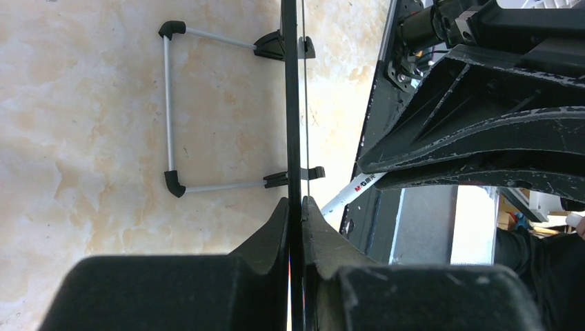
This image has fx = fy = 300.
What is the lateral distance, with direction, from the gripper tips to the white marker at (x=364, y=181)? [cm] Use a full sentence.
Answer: The left-right offset of the white marker at (x=364, y=181) with respect to the end effector is 4.1 cm to the right.
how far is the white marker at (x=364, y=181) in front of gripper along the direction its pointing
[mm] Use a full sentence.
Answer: Moving straight along its axis, the tool tip reaches the level of the white marker at (x=364, y=181) after 30 mm.
